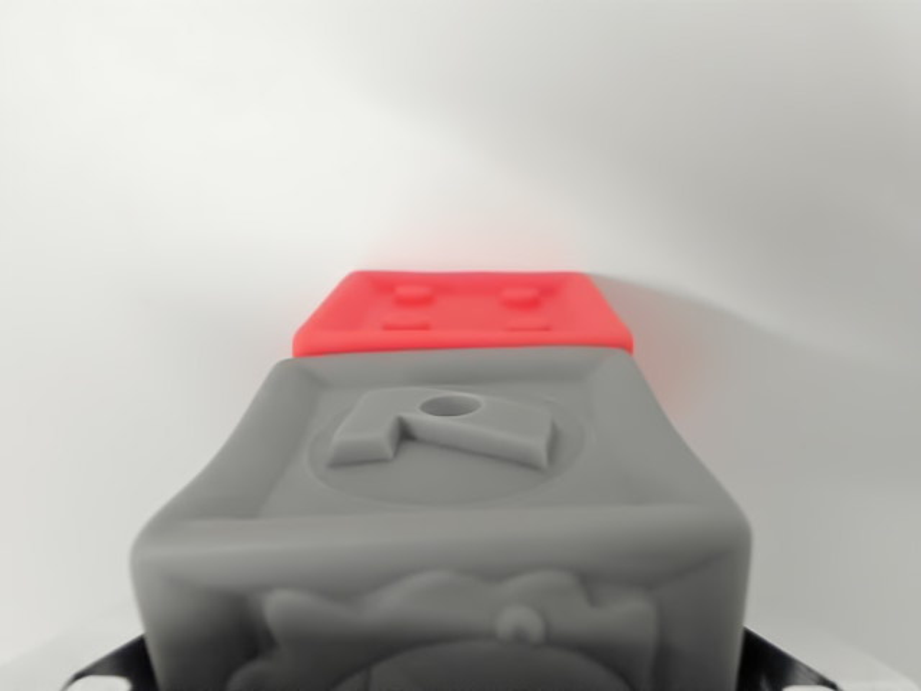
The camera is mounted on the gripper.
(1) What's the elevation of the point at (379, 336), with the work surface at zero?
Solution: 5.0 centimeters
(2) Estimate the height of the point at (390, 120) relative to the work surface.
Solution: 0.0 centimeters
